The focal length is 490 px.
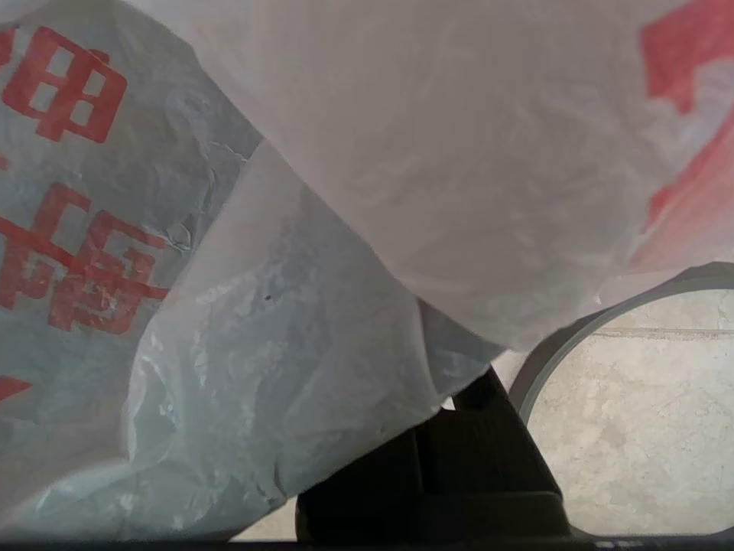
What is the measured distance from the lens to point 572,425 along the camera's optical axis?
0.354 meters

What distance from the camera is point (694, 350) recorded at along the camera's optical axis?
13.17 inches

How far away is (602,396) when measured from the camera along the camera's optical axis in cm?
34.6

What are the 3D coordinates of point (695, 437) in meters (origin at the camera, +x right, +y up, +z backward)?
(0.240, -0.118, -0.356)

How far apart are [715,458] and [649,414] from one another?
2.66 inches

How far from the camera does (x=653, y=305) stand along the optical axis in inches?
12.81

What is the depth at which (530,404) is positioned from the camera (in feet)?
1.085

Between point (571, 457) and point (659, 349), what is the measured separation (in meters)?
0.101

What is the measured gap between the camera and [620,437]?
35.7 centimetres

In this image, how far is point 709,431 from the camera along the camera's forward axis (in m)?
0.355

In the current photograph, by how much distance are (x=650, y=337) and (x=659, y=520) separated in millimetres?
162

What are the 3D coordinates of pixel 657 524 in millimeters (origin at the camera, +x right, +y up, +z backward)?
(236, -202, -395)

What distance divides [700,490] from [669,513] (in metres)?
0.029

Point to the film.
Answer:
[290,343]

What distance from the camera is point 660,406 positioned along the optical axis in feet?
1.143
